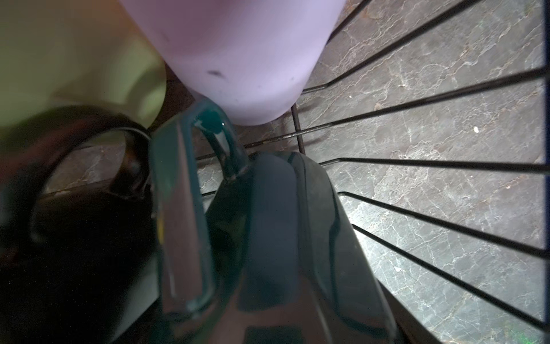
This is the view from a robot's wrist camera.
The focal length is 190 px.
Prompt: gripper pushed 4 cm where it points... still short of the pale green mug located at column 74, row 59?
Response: no

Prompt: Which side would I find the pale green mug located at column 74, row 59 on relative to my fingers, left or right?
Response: left

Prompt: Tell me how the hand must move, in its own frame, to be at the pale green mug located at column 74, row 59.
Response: 7.1 cm to the left; 9.0 cm up; 1.6 cm forward

